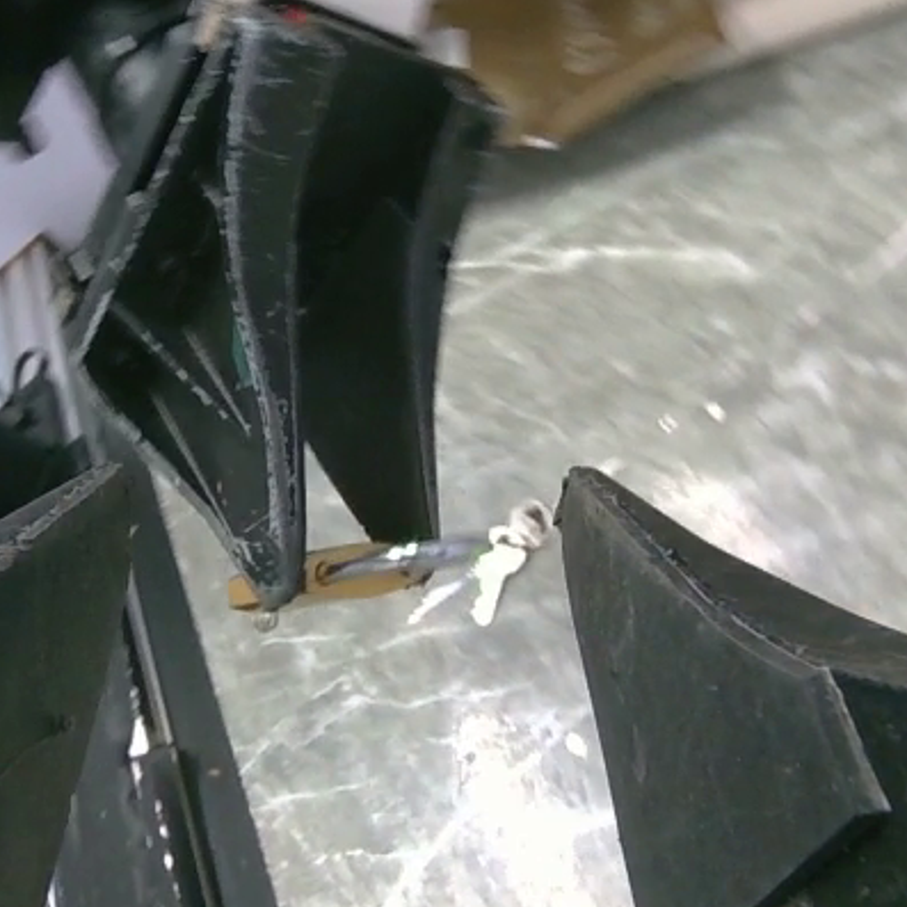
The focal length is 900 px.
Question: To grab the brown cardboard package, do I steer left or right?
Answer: right

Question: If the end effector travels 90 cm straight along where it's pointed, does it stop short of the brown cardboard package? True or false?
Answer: False.

